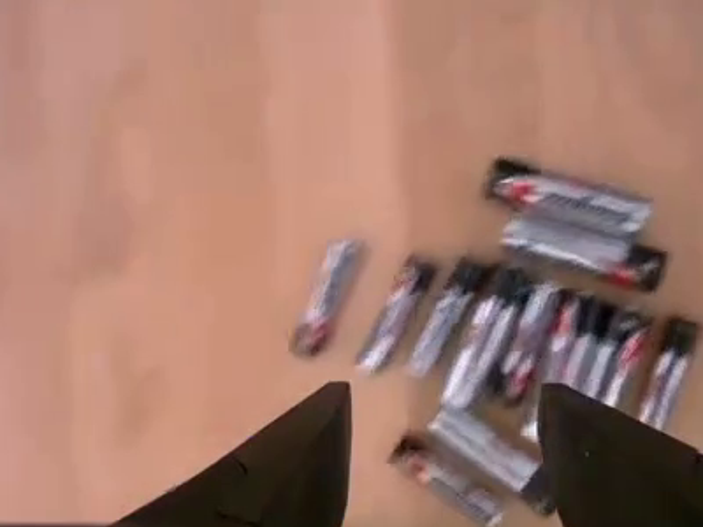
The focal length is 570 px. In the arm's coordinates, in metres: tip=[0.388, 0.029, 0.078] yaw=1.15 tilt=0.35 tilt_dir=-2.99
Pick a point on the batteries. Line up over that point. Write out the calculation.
Batteries: at (521, 341)
Spot straight below the gripper: (483, 356)
Offset right in the picture ~ 0.012 m
Offset up in the picture ~ 0.005 m
Picture right, in the arm's axes = (cos(yaw), sin(yaw)) = (cos(1.15), sin(1.15)) = (0.408, 0.913)
Picture up, in the arm's axes = (-sin(yaw), cos(yaw)) = (-0.913, 0.408)
Move = offset right * picture right + offset up * picture up = 0.012 * (0.408, 0.913) + 0.005 * (-0.913, 0.408) = (0.000, 0.013) m
Target = tip + move = (0.388, 0.029) + (0.000, 0.013) = (0.388, 0.042) m
Distance to move = sqrt(0.000**2 + 0.013**2) = 0.013 m
Lined up before moving (within 0.02 m)? 0.013 < 0.02, so yes
